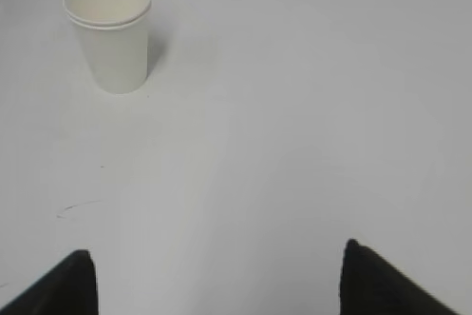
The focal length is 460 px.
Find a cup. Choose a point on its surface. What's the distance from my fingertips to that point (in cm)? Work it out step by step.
Where the fingertips would meet: at (219, 279), depth ≈ 12.1 cm
Cup: at (106, 4), depth ≈ 42.3 cm
Ahead = object depth - fingertip depth = 42.3 - 12.1 = 30.2 cm
Right of the fingertips ≈ -10.5 cm
Down from the fingertips ≈ -18.5 cm
Distance = sqrt(ahead^2 + right^2 + down^2) = sqrt(30.2^2 + (-10.5)^2 + (-18.5)^2) = 36.9 cm
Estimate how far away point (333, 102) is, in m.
0.475
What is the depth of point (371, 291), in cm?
10.1
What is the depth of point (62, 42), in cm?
50.0
